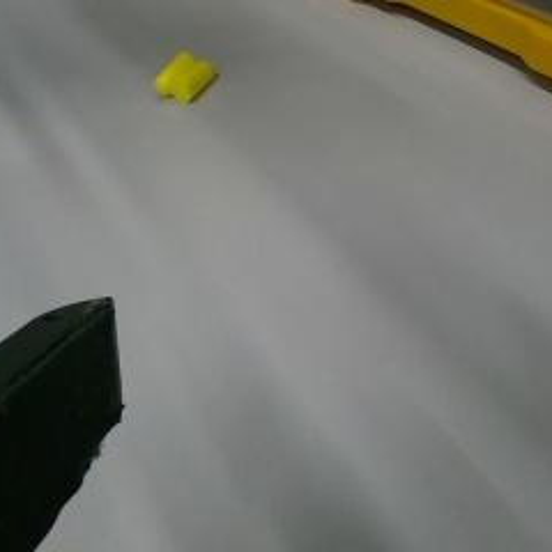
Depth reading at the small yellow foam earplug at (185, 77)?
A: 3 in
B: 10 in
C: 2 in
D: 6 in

B

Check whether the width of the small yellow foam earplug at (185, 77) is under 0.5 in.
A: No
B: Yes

A

